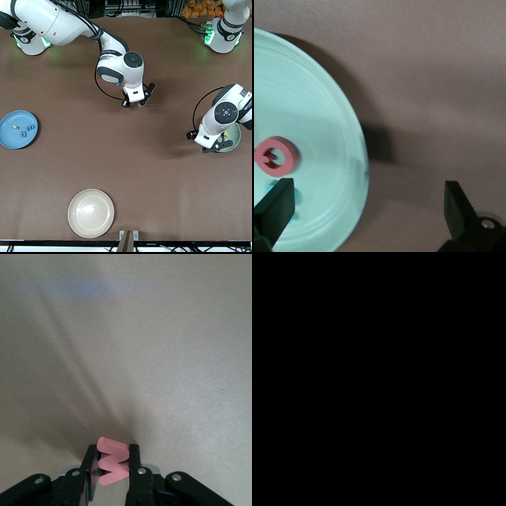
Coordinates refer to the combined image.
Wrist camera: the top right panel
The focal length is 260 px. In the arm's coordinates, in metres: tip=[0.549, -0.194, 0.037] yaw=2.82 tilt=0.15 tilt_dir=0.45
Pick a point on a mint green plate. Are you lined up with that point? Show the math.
Mint green plate: at (259, 80)
Going straight down, the gripper lands at: (379, 162)
Error right in the image ≈ -0.093 m
Error up in the image ≈ 0.068 m
Image right, in the arm's axes = (cos(yaw), sin(yaw)) = (cos(2.82), sin(2.82)) = (-0.949, 0.316)
Image up, in the arm's axes = (-sin(yaw), cos(yaw)) = (-0.316, -0.949)
Move = error right × image right + error up × image up = -0.093 × (-0.949, 0.316) + 0.068 × (-0.316, -0.949) = (0.067, -0.094) m
Goal = tip + move = (0.549, -0.194) + (0.067, -0.094) = (0.616, -0.288) m
Distance to move = √(0.067² + (-0.094)²) = 0.115 m
Lined up (within 0.02 m)? 0.115 ≥ 0.02, so no
